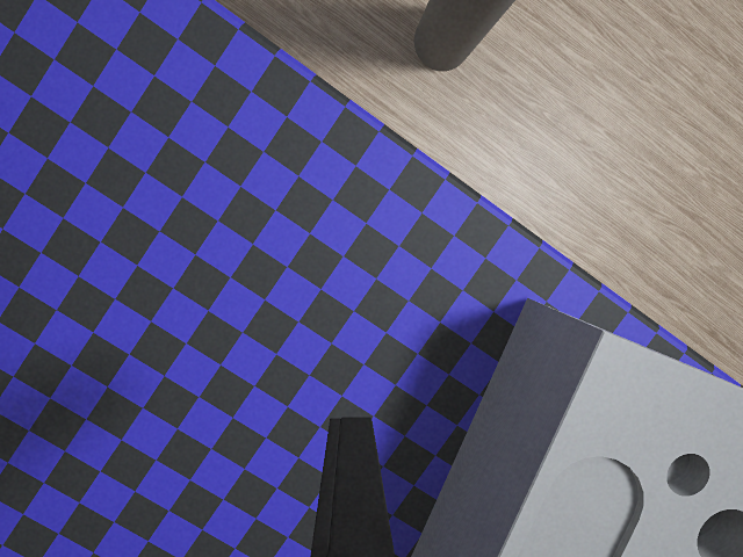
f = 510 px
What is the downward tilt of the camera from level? 82°
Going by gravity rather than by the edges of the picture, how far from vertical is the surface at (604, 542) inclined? 90°
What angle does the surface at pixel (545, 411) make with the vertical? 0°
